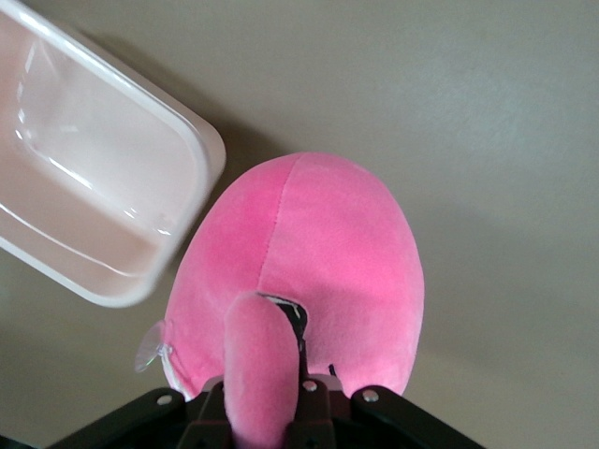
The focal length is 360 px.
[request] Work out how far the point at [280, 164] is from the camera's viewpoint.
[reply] 212 millimetres
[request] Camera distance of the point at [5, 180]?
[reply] 478 millimetres
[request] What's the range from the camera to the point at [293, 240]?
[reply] 171 millimetres
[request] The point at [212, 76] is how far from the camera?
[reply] 441 millimetres
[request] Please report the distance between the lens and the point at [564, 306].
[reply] 483 millimetres
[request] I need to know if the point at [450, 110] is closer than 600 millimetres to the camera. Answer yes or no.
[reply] yes
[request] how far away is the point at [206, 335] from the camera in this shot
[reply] 161 millimetres
